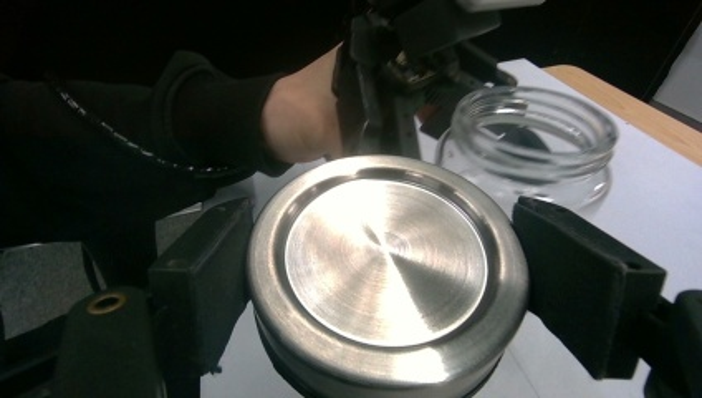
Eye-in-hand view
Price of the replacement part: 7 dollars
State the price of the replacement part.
7 dollars

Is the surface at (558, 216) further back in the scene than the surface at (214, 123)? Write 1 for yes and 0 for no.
0

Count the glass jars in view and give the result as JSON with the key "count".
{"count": 1}

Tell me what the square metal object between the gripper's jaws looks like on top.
The metal object is round, not square, and its top is shiny with a recessed circular centre.

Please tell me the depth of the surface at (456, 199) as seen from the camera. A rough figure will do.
9 centimeters

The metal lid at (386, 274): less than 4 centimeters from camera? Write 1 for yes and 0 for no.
0

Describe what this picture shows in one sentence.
A gripper's two dark jaws hold a round, shiny metal lid above a white surface, with an open glass jar and a person's hand at another dark device behind it.

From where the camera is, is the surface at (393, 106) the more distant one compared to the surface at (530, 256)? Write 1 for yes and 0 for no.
1

